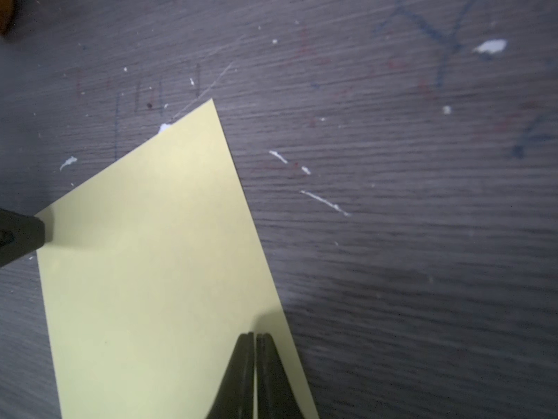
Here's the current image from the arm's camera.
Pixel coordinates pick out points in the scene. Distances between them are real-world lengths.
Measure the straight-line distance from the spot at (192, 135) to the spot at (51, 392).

0.158 meters

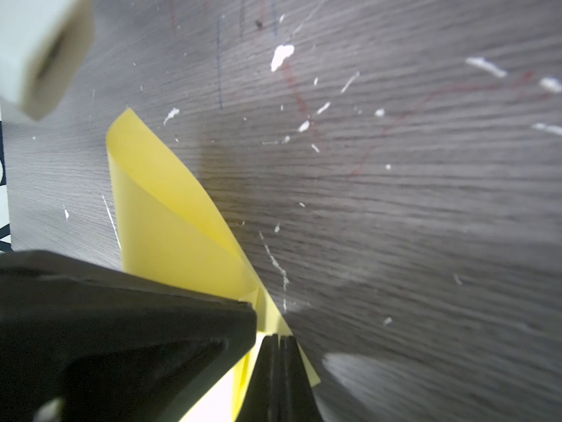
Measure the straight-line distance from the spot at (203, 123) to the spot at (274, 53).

0.047 meters

